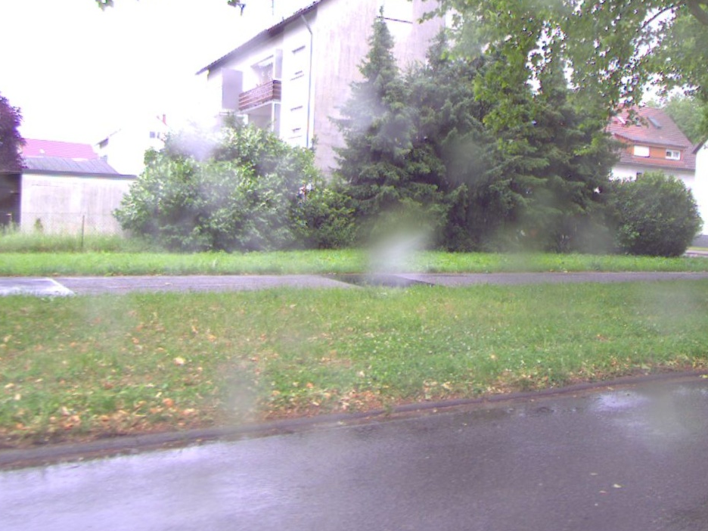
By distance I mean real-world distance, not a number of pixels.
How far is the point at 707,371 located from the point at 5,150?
4975 centimetres

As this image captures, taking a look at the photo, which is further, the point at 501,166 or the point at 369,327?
the point at 501,166

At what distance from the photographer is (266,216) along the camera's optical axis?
25.5m

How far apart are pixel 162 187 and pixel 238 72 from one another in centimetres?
2044

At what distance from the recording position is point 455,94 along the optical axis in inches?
1220

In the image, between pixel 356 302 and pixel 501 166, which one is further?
pixel 501 166

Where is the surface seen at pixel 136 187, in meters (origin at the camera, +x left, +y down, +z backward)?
(7.29, -2.54, -24.94)

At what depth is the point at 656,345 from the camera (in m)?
8.31

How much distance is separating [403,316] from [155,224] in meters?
17.1

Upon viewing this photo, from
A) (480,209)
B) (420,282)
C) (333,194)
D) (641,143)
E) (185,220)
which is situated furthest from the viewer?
(641,143)

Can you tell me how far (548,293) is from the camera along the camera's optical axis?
11.9 meters

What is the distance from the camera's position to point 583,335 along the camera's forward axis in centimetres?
870

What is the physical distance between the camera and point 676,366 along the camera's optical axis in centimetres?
815

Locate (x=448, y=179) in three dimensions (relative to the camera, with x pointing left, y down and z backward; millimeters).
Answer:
(-3996, -3501, -31226)

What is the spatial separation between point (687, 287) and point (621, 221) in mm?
20785

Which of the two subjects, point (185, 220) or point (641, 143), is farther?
point (641, 143)

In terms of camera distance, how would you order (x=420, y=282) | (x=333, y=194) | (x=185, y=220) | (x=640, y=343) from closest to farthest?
(x=640, y=343)
(x=420, y=282)
(x=185, y=220)
(x=333, y=194)

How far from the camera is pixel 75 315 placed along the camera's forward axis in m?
8.13

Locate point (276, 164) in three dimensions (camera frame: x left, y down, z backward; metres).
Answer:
(2.73, -3.42, -26.07)

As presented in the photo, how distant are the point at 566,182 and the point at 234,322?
2692 cm

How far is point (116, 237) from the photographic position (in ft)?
76.5

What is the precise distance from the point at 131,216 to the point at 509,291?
16.1m

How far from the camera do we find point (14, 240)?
860 inches
